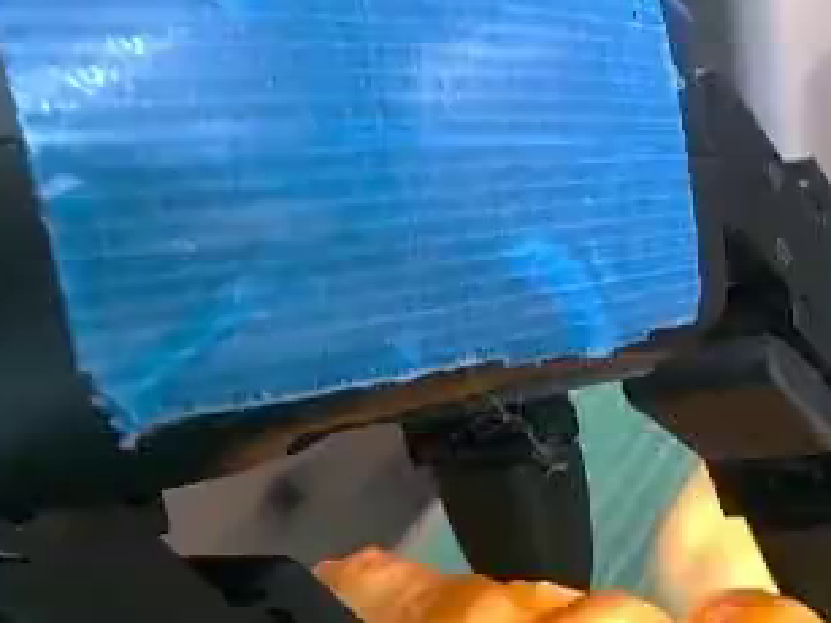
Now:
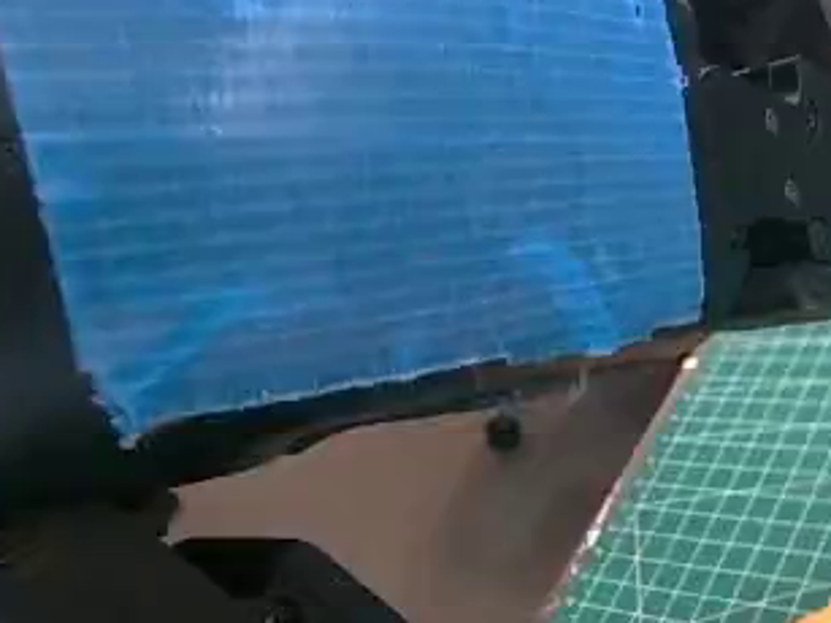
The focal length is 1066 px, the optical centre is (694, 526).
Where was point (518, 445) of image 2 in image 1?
[295, 513]
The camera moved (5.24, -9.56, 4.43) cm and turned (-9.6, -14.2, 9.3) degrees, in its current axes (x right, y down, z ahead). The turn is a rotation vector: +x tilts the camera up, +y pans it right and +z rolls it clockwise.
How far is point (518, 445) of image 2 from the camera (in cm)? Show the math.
In image 1: (295, 513)
Lens distortion: small
Without the rotation = (295, 513) rotated by (9.6, 14.2, -9.3) degrees = (561, 380)
Shift in y = 380 - 445 = -65 px
Pixels from centre = 380 - 526 = -146 px
Depth = (focal length * move down - pixels from centre * move ahead) / shift = (1066 * (-9.56) - (-146) * 4.43) / (-65) = (-10190.96 - (-646.78)) / (-65) = -9544.18 / (-65) = 146.8 cm
